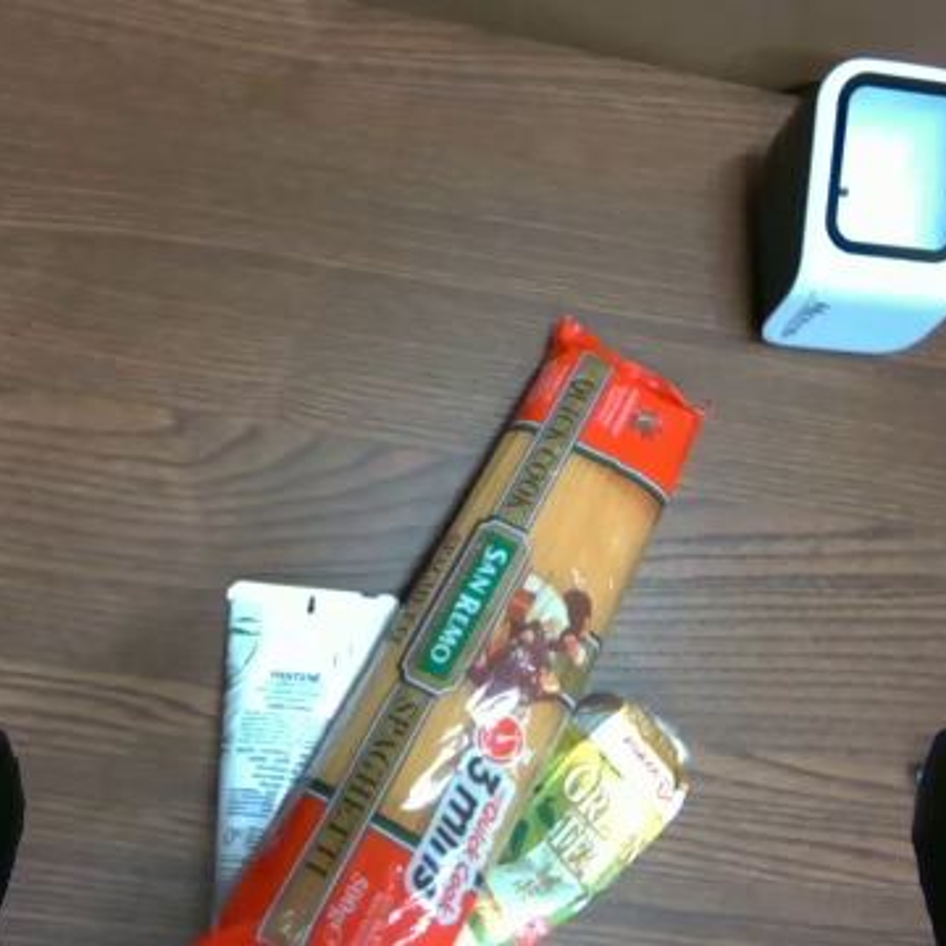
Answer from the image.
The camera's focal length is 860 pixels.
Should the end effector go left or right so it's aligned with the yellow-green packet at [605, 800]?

Right, as far as I can tell.

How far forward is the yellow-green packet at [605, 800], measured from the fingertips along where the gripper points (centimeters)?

17.8 centimeters.

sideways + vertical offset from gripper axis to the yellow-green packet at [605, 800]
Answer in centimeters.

You'd move 6.0 centimeters to the right and 19.4 centimeters down.

